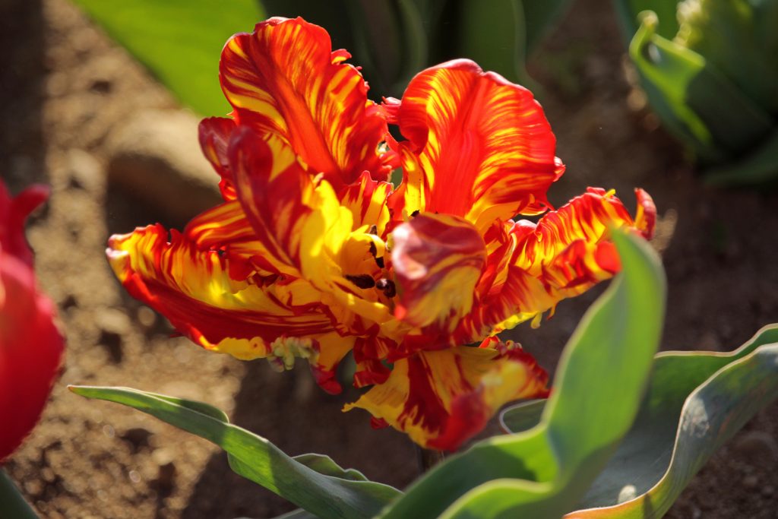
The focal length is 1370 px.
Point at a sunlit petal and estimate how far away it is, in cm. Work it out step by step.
Pixel: (453, 391)
Endpoints: (344, 409), (542, 369)
Apparent size = √((542 − 344)² + (409 − 369)²) = 202 px
Actual size ≈ 4.8 cm
Depth = focal length × actual size ÷ apparent size = 1370 × 4.8 ÷ 202 = 32.6 cm
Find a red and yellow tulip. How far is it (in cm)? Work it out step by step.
Pixel: (376, 235)
Endpoints: (115, 235), (609, 274)
Apparent size = √((609 − 115)² + (274 − 235)²) = 496 px
Actual size ≈ 12.2 cm
Depth = focal length × actual size ÷ apparent size = 1370 × 12.2 ÷ 496 = 33.7 cm
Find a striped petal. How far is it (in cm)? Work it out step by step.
Pixel: (226, 292)
Endpoints: (114, 236), (343, 356)
Apparent size = √((343 − 114)² + (356 − 236)²) = 259 px
Actual size ≈ 6.4 cm
Depth = focal length × actual size ÷ apparent size = 1370 × 6.4 ÷ 259 = 33.9 cm
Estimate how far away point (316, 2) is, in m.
0.512
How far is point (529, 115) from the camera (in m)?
0.332
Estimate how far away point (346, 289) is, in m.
0.330
